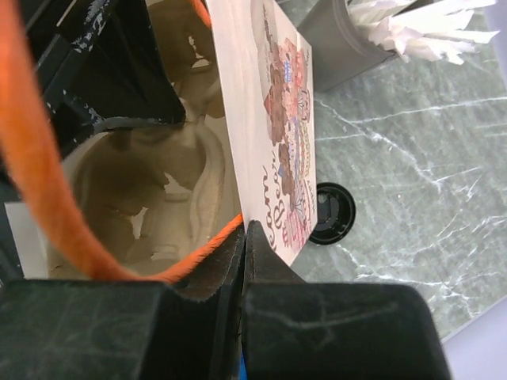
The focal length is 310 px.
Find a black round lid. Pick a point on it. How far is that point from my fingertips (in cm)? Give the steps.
Where the fingertips would meet: pixel (248, 227), depth ~ 14.9 cm
Black round lid: pixel (335, 201), depth ~ 46.1 cm
Forward = object depth - fingertip depth = 46.1 - 14.9 = 31.2 cm
Right of the fingertips ~ 11.8 cm
Down from the fingertips ~ 0.1 cm
Total distance = sqrt(forward**2 + right**2 + down**2) = sqrt(31.2**2 + 11.8**2 + 0.1**2) = 33.4 cm
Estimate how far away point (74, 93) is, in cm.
10.7
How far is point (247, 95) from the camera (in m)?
0.15
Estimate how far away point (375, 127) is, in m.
0.48
